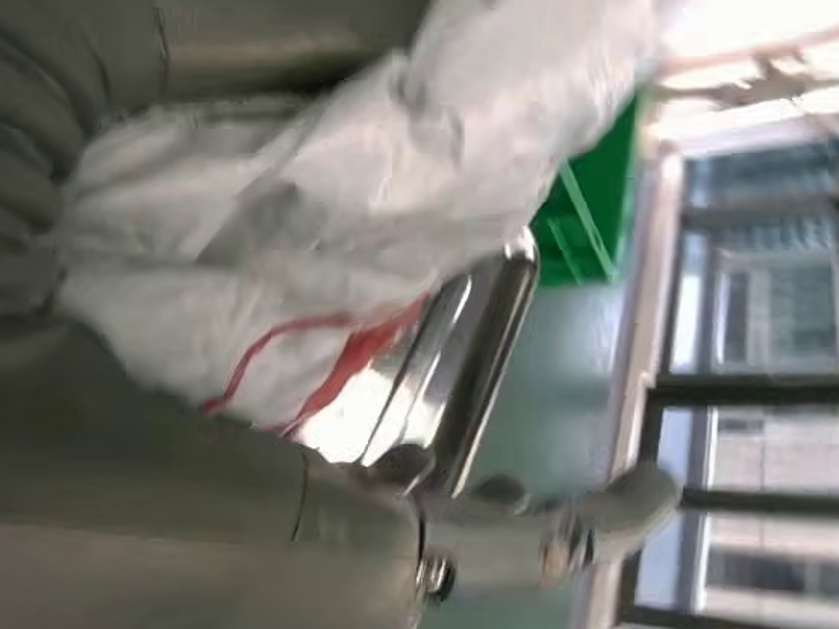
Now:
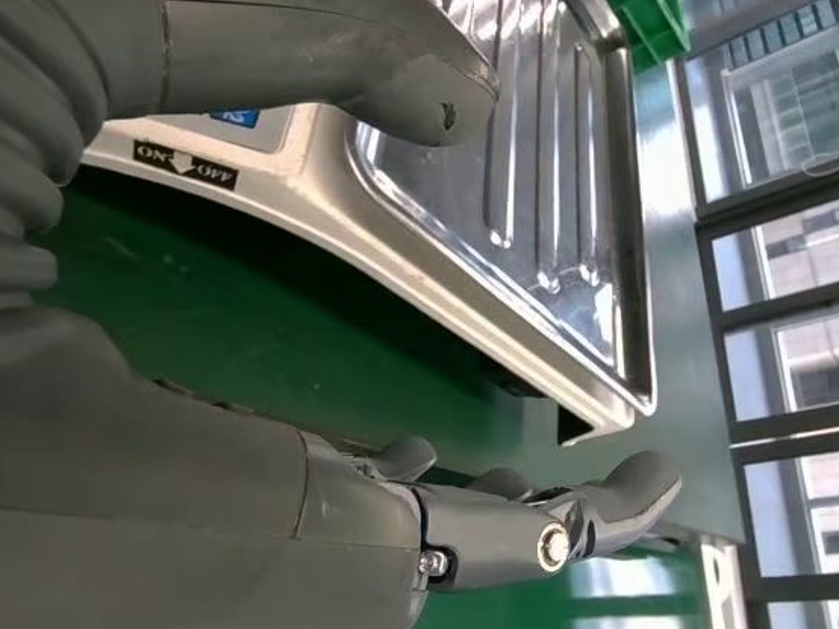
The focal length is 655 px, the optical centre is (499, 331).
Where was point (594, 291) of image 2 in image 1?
hidden
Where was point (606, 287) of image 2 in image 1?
hidden
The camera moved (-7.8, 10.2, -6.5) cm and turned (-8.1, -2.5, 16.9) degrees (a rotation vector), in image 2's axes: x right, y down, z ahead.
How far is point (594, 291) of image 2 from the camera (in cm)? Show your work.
Match in image 1: hidden, so can't triangulate
Depth by eye: about 36.9 cm
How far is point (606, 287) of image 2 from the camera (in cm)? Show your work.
Match in image 1: hidden, so can't triangulate
Depth by eye: about 38.7 cm
